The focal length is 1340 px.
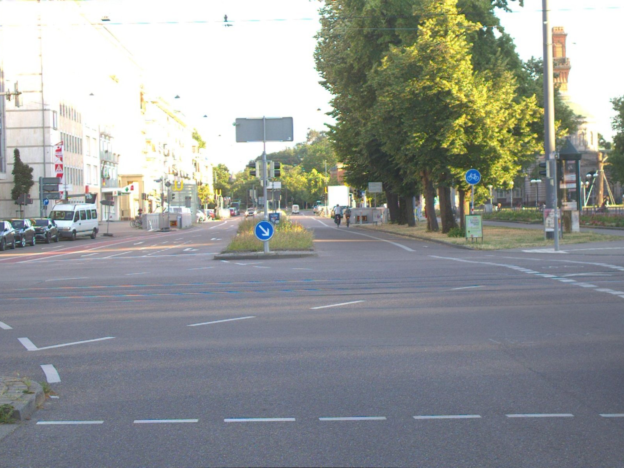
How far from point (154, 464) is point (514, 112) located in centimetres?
5006

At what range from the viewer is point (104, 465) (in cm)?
832

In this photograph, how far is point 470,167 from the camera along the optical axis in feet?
191

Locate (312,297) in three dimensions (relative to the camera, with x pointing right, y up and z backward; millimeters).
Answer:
(11, -1049, -22103)

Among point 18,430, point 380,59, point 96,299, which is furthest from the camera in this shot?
point 380,59

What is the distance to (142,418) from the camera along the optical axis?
398 inches

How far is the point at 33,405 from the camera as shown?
10.1 metres

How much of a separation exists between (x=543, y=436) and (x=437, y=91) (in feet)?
169

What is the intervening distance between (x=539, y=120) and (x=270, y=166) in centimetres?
1894

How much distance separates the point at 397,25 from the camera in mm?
71651

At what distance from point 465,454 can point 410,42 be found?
201ft

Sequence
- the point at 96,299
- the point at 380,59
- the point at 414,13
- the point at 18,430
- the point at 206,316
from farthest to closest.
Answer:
the point at 380,59, the point at 414,13, the point at 96,299, the point at 206,316, the point at 18,430

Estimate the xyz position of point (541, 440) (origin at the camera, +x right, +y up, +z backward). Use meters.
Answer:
(1.57, -1.41, -9.19)

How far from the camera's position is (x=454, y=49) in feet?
191

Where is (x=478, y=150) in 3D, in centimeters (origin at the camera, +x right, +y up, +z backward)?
(732, 365, -5888)

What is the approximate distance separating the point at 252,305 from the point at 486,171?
107ft

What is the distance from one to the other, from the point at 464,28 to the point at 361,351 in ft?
152

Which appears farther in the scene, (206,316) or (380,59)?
(380,59)

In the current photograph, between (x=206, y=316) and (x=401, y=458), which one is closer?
(x=401, y=458)

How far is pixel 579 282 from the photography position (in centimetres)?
2417

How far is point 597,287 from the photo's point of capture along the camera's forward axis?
22905 millimetres

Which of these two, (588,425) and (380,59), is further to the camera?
(380,59)

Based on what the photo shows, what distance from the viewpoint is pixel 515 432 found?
9460mm
